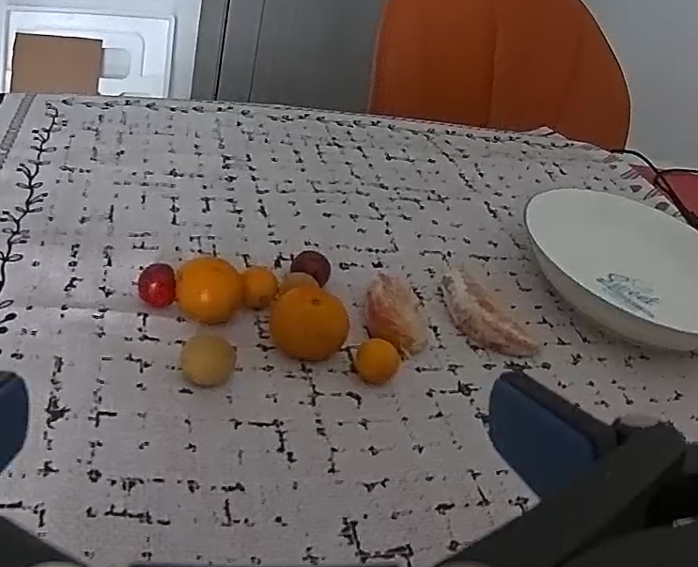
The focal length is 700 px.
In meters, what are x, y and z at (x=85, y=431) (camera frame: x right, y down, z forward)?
(-0.119, 0.070, 0.301)

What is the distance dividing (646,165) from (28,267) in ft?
2.339

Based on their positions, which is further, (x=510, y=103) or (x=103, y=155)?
(x=510, y=103)

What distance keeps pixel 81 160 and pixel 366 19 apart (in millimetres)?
1539

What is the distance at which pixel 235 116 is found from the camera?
672 millimetres

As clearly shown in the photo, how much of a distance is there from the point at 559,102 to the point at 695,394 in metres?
0.747

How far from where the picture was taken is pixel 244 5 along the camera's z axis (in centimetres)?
178.3

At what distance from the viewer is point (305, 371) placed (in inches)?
15.12

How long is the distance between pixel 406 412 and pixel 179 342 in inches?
5.08

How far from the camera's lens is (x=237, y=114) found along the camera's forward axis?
2.208ft

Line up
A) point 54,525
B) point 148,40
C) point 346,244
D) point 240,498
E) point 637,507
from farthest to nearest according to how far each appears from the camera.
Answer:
1. point 148,40
2. point 346,244
3. point 240,498
4. point 54,525
5. point 637,507

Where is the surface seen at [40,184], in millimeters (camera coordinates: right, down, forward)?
(-230, -72, 484)

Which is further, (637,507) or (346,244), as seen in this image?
(346,244)

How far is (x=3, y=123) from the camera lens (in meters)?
0.559

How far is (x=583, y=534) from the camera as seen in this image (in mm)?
72

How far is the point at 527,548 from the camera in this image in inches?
2.76

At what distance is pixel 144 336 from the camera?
0.373 metres

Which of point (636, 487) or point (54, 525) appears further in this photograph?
point (54, 525)

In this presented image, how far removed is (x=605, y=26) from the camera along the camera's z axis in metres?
1.536

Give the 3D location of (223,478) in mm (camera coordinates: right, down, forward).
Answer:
(-55, 88, 302)

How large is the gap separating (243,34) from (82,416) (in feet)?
5.593

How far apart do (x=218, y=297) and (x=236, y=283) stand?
0.047ft

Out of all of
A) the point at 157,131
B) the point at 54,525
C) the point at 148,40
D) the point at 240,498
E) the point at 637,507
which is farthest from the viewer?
the point at 148,40
